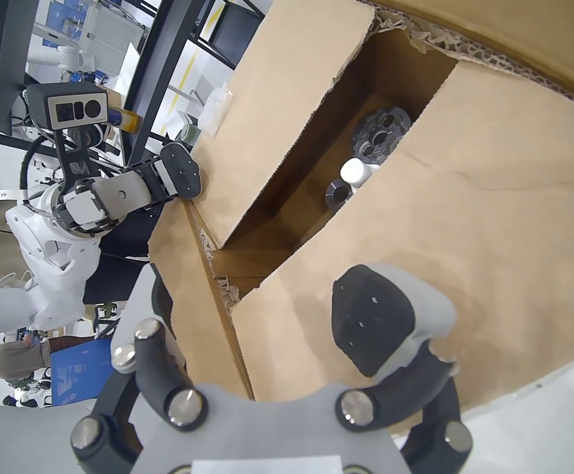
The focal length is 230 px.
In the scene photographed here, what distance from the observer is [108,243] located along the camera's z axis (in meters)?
0.667

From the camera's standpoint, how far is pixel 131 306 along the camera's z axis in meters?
0.088

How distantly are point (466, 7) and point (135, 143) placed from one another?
0.755 metres

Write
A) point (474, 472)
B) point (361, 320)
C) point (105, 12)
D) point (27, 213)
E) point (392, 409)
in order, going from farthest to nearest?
point (105, 12) > point (27, 213) > point (474, 472) > point (361, 320) > point (392, 409)

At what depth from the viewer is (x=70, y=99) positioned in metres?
0.195

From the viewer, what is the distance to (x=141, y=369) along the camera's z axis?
0.212 ft

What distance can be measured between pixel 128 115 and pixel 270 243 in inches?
27.57

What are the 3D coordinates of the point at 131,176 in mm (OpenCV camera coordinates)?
(-164, -63, 234)

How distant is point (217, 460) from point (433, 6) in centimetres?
18.8

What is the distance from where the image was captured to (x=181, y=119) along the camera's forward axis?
1283mm

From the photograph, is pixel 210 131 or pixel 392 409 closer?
pixel 392 409

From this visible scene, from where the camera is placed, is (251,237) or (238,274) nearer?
(238,274)

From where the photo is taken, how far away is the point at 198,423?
2.04 inches

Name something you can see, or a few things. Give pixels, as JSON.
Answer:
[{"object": "white bottle", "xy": [354, 171]}]

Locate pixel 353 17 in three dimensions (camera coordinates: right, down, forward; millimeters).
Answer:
(39, -129, 128)

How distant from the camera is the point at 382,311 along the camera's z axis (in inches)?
3.12

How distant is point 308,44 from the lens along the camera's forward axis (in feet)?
0.493

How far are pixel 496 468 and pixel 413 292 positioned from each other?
0.250 m
